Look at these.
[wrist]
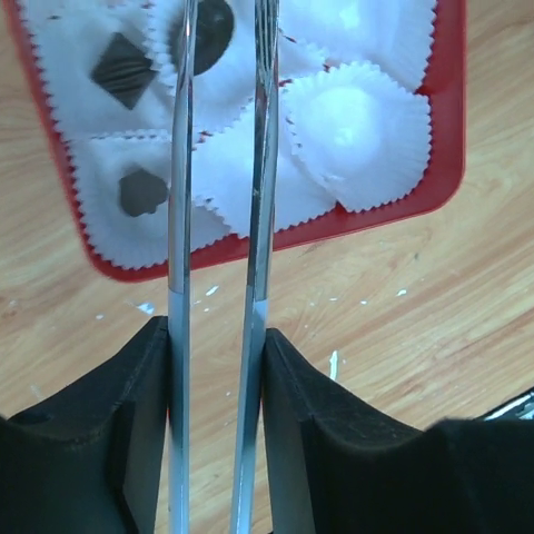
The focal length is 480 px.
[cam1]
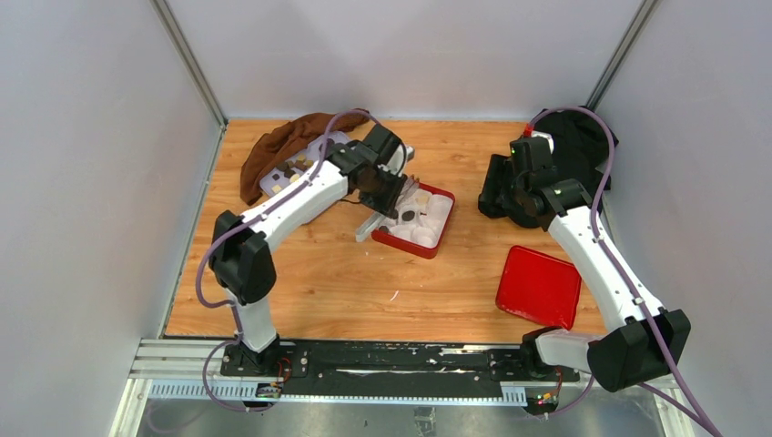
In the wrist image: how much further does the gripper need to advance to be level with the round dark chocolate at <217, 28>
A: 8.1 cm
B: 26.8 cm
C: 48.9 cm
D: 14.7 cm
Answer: D: 14.7 cm
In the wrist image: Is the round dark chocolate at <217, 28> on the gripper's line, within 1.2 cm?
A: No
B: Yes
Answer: A: No
